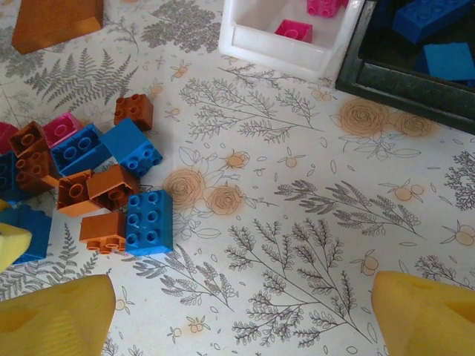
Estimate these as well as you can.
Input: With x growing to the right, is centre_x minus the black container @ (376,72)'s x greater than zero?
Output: no
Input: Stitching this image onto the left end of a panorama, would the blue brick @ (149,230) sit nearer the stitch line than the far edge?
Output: no
